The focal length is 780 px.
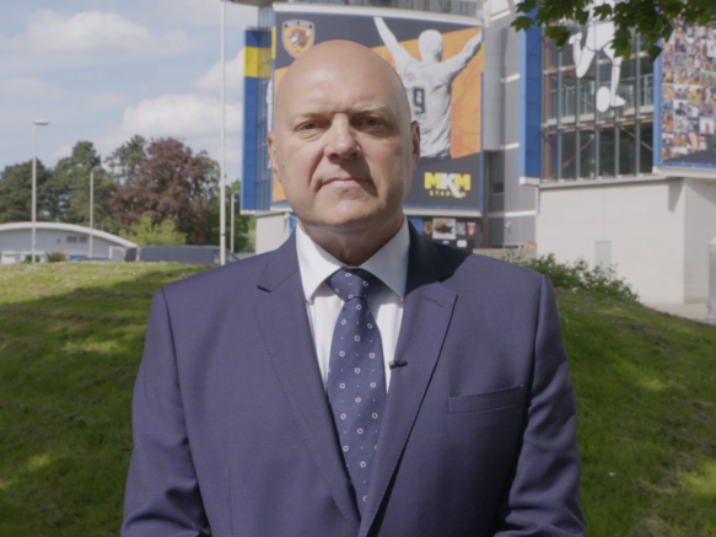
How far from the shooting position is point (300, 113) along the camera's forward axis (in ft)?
6.58

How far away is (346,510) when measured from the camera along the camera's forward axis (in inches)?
72.9

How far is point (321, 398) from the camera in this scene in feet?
6.28

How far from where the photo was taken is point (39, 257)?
241 ft

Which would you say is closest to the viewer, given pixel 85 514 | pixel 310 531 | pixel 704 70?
pixel 310 531

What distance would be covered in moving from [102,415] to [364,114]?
5580 mm

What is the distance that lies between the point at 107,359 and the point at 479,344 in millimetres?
6877

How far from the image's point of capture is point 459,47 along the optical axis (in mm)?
45840

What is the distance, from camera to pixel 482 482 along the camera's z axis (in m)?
1.96

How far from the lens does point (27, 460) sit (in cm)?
608

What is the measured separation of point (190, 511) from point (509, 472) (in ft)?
2.71

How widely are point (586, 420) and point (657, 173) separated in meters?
26.7

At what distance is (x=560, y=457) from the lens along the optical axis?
201cm

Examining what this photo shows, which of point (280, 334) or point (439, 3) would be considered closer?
point (280, 334)

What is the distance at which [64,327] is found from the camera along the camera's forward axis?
9.52 m

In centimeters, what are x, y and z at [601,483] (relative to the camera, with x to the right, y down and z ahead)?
(174, 153, 555)

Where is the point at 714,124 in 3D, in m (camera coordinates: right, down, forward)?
(14.26, -5.76, 31.07)

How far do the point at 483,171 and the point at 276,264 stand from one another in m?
45.7

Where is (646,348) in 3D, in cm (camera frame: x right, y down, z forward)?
(322, 89, 868)

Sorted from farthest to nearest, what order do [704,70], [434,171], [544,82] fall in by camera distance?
[434,171] → [544,82] → [704,70]

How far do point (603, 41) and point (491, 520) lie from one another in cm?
3482

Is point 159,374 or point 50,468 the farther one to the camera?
point 50,468

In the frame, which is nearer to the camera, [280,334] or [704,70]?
[280,334]
